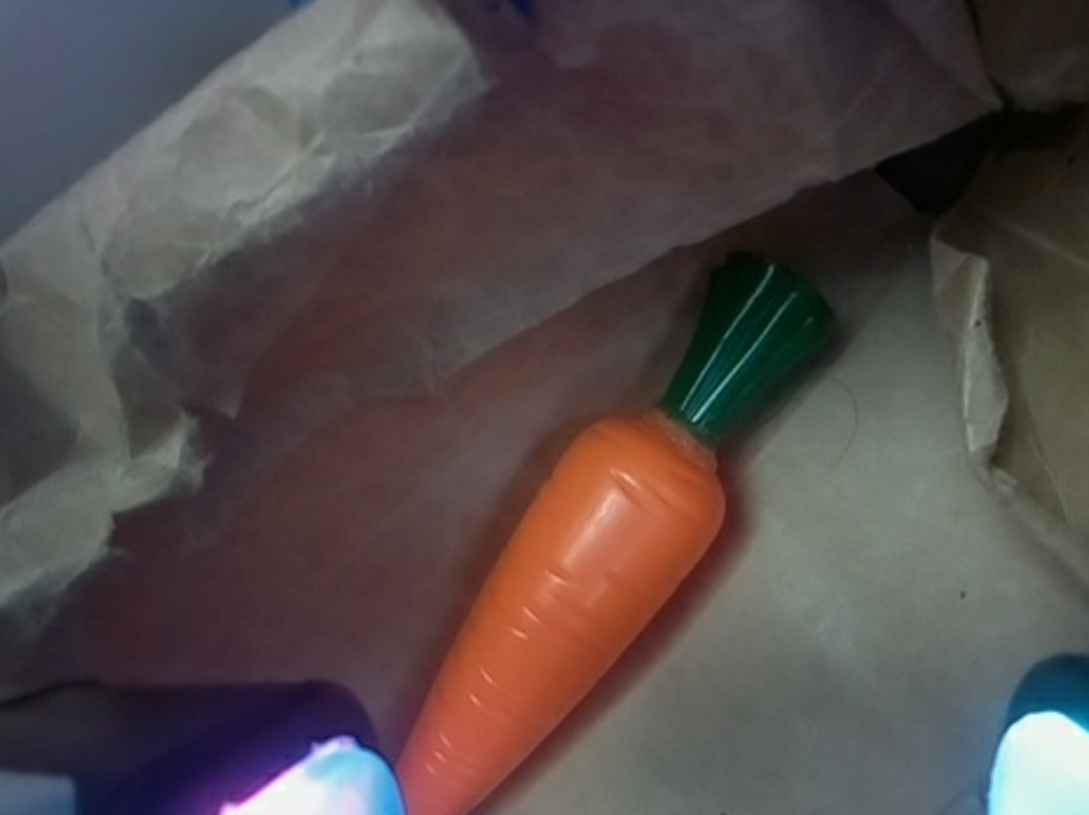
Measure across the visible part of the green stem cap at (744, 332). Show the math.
Actual size ≈ 3.1 cm
Edge pixels: (667, 411), (799, 278)
Apparent size = √((799 - 667)² + (411 - 278)²) = 187 px
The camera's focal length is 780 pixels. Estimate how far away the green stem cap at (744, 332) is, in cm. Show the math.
Depth = focal length × actual size / apparent size = 780 × 3.1 / 187 = 12.9 cm
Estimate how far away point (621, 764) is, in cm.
13.8
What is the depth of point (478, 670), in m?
0.13
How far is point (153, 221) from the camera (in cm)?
6.1
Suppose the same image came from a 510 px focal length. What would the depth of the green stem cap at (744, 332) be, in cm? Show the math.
Depth = focal length × actual size / apparent size = 510 × 3.1 / 187 = 8.5 cm
